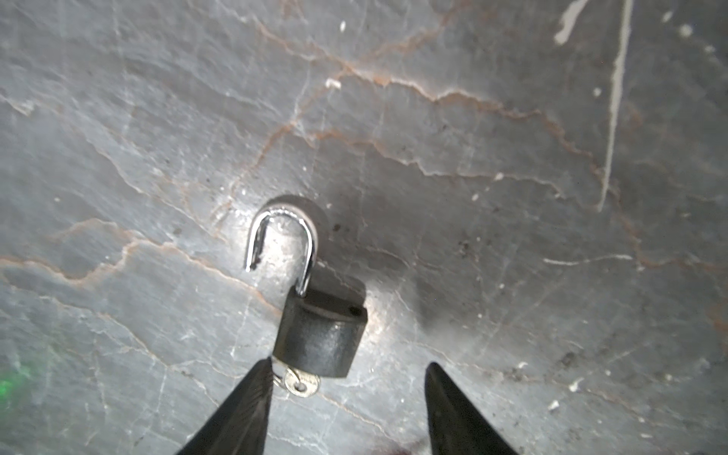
How big is the sideways gap from the hand to the shackle at [281, 236], and which way? Reply in plain English.
Answer: From here, 0.024 m to the left.
I need to line up with the key at [302, 384]. How far sideways? Reply in plain English.
Answer: Probably 0.021 m to the left.
How far must you still advance to be level with the padlock at [320, 338]? Reply in plain English.
Answer: About 0.005 m.
In the eye-in-hand camera, how far vertically is the key at [302, 384] from the gripper's approach line? Reply in plain English.
Answer: Estimate: 0.028 m down.
